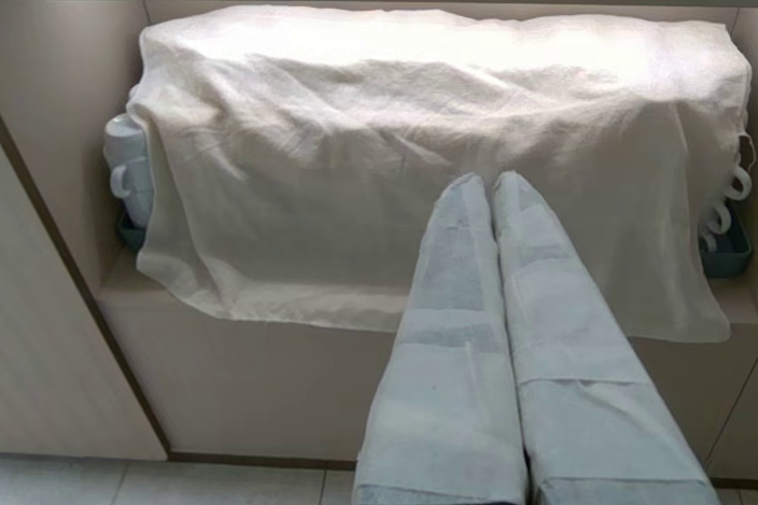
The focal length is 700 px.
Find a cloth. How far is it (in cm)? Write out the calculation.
Pixel: (316, 112)
Edges: (152, 162), (727, 181)
Size in pixels = √((727 − 152)² + (181 − 162)²) = 575 px
Physical size ≈ 67.6 cm
Depth = focal length × physical size ÷ size in pixels = 700 × 67.6 ÷ 575 = 82.3 cm
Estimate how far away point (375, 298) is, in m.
0.85
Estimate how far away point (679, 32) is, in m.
0.89
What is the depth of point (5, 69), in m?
0.68
